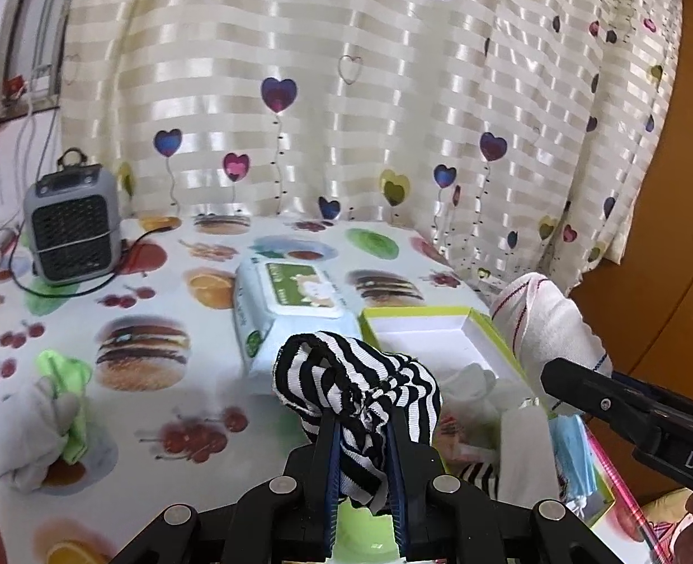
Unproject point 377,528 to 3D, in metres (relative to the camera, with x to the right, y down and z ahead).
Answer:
(0.015, 0.122, 0.140)

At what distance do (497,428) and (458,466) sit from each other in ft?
0.16

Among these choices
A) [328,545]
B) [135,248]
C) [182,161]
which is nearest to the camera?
[328,545]

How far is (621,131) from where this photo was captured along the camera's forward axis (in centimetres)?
61.6

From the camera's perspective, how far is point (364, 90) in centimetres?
52.7

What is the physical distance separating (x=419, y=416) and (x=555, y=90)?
82.2cm

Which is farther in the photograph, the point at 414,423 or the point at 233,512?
the point at 414,423

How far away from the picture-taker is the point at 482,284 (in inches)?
34.43

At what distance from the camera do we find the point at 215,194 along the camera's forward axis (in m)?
0.54

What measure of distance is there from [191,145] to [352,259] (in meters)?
0.32

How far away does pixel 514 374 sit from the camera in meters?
0.33

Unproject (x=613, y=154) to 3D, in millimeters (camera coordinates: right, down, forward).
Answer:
(679, -363, 654)

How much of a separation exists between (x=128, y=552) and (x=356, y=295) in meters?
0.39

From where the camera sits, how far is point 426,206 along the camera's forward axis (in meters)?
0.67

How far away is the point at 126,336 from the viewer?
28.2 centimetres

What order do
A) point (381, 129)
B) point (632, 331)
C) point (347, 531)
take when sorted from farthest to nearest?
point (632, 331), point (381, 129), point (347, 531)

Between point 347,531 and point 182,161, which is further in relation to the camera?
point 182,161

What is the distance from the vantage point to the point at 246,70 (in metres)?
0.47

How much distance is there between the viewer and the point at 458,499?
65 millimetres

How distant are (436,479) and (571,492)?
0.25 m

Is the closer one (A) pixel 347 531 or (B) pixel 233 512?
(B) pixel 233 512

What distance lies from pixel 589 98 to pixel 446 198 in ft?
1.62

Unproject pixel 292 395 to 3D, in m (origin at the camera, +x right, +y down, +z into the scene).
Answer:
(-0.020, 0.040, 0.119)
